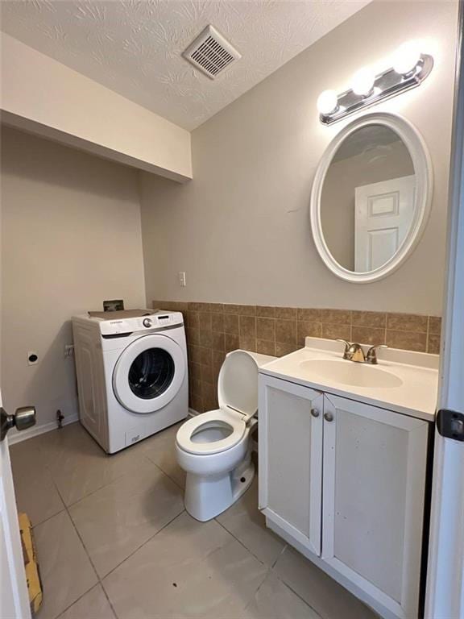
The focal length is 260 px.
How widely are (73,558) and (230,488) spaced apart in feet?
2.51

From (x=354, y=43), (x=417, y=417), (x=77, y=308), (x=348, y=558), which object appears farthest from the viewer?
(x=77, y=308)

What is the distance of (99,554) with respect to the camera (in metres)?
1.16

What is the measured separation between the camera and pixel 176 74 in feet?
4.75

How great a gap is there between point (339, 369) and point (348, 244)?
62cm

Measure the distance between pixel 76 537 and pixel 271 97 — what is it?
8.41 feet

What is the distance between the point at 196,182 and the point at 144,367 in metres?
1.53

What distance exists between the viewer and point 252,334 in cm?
175

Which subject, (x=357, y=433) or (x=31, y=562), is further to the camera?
(x=31, y=562)

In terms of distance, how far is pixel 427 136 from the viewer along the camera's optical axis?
1.04m

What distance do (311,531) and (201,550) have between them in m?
0.52

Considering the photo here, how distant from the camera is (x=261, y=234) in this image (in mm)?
1631

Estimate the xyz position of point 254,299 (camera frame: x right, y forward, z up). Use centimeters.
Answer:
(15, 172, 7)

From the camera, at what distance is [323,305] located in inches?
54.8

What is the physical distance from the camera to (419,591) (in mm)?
792

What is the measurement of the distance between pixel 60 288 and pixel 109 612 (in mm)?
2023

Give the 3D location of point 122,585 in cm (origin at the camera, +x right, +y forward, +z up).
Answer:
(-45, 104, -112)

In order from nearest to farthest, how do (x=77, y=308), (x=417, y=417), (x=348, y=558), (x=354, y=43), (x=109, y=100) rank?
(x=417, y=417)
(x=348, y=558)
(x=354, y=43)
(x=109, y=100)
(x=77, y=308)

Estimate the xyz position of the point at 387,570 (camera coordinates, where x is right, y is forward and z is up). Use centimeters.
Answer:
(52, 85, -87)

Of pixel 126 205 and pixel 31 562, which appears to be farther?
pixel 126 205

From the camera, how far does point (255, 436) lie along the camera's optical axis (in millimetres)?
1757

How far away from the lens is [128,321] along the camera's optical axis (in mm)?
1810
